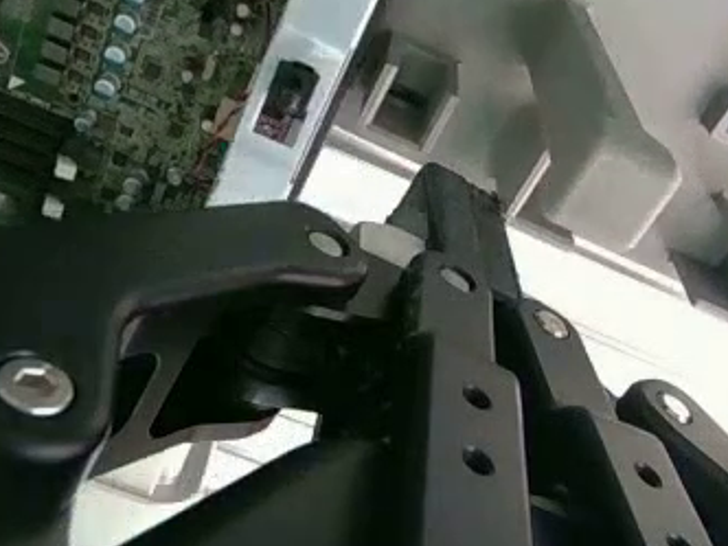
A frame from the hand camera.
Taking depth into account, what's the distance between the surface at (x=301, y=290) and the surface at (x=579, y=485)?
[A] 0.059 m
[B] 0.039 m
B
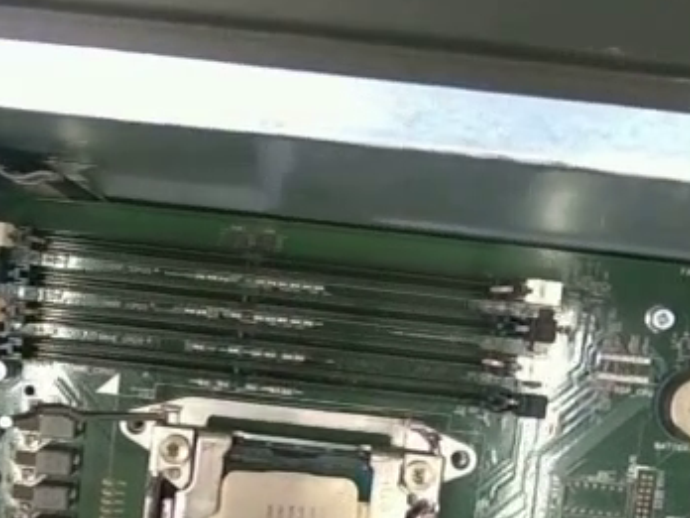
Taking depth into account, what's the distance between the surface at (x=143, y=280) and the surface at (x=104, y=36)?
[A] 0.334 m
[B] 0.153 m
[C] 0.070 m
B
